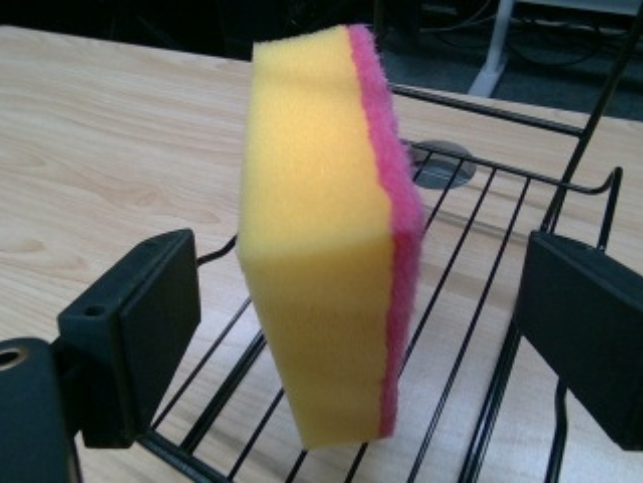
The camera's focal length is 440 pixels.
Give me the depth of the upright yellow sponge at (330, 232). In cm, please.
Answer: 6.7 cm.
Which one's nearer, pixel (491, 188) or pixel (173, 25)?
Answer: Pixel (491, 188).
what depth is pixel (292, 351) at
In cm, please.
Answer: 8.6 cm.
